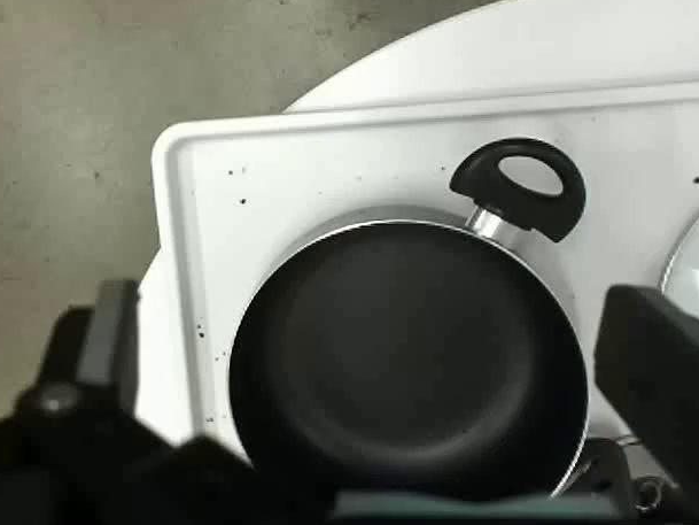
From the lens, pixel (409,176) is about seventy centimetres away.
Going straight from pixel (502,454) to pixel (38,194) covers one hundred eighteen centimetres.
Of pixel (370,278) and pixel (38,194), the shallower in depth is pixel (370,278).
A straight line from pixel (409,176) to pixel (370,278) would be nine centimetres long.
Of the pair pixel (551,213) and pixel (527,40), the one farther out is pixel (527,40).
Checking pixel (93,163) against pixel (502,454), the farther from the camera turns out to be pixel (93,163).
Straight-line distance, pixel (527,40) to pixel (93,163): one hundred ten centimetres.
